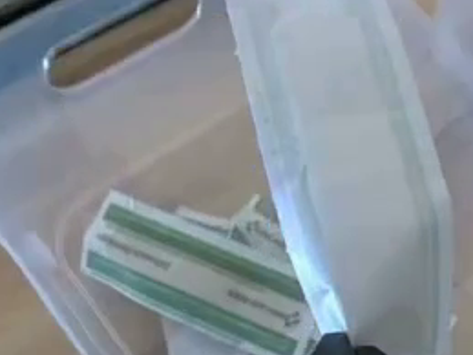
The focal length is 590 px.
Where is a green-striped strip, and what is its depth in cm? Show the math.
Pixel: (159, 293)
Edges: (87, 261), (293, 351)
Span in the image = sqrt((293 - 87)^2 + (351 - 261)^2) = 225 px
Real span: about 8.1 cm
Distance = focal length * real span / span in the image = 590 * 8.1 / 225 = 21.2 cm
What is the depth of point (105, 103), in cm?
25.1
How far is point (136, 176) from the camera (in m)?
0.239
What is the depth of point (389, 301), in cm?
12.4
